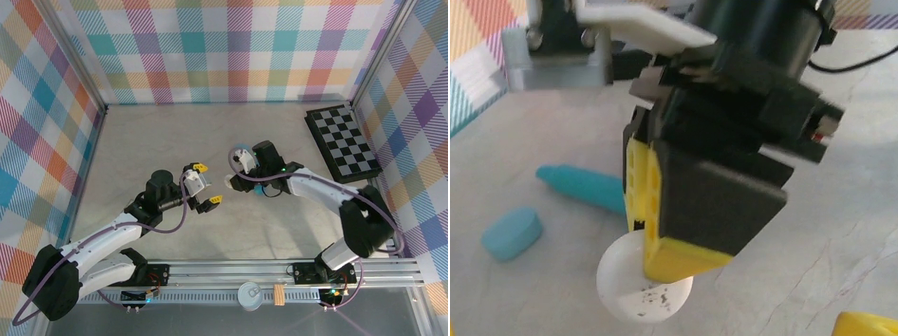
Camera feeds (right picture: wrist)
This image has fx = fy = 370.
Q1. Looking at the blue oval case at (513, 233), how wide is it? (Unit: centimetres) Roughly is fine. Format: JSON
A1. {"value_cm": 4}

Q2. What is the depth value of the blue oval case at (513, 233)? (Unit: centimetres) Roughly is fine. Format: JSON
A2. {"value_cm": 36}

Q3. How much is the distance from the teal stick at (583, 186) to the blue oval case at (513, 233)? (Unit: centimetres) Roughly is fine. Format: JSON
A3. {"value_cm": 8}

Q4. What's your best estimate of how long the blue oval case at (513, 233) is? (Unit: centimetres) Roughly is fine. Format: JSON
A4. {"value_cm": 6}

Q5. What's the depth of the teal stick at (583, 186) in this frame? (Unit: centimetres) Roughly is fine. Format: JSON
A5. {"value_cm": 38}

